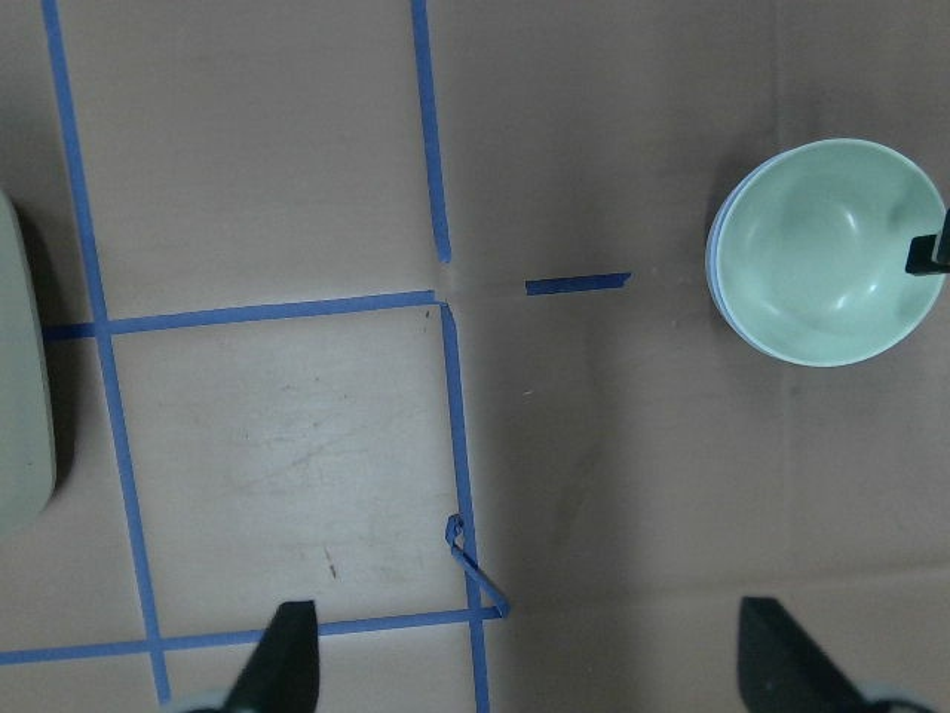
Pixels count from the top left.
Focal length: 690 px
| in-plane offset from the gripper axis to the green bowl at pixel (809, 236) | 0.214 meters right / 0.108 meters up. |
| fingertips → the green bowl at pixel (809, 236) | 0.402 meters. |
